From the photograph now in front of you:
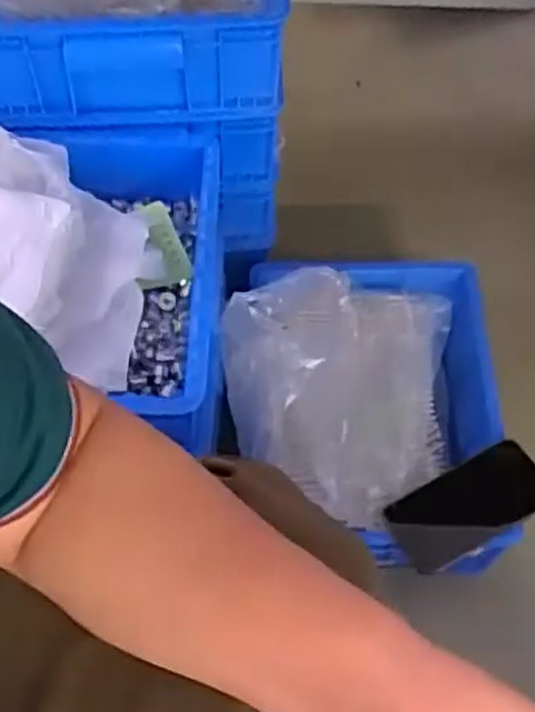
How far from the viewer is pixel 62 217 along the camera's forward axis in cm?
64.6

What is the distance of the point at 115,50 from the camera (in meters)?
0.695

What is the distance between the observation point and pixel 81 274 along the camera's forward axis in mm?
653

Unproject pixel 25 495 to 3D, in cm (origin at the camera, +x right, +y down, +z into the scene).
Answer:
(-10.6, 6.1, 33.9)

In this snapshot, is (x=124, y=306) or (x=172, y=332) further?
(x=172, y=332)

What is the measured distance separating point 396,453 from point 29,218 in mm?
422

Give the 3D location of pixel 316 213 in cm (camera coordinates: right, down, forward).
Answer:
(7.8, -23.5, 131.6)

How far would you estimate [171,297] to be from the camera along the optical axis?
0.721 m

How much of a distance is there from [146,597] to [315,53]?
1233 millimetres

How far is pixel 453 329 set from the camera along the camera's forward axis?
91.8 centimetres

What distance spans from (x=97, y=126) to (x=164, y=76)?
0.287 ft

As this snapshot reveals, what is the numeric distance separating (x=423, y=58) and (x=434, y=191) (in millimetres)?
226

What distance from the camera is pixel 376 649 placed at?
0.298 metres

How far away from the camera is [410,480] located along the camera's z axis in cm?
80.6

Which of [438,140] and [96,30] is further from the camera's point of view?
[438,140]

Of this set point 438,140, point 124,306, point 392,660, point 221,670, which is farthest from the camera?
point 438,140

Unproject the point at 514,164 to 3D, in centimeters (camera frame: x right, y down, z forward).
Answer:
(42.6, -33.3, 140.7)

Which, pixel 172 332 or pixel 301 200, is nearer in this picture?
pixel 172 332

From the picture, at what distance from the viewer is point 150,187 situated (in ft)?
2.580

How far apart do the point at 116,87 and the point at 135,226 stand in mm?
155

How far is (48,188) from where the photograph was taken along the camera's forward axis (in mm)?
673

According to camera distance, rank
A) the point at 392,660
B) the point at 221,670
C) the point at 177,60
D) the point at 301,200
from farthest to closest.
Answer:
the point at 301,200
the point at 177,60
the point at 221,670
the point at 392,660

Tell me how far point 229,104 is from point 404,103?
28.27 inches
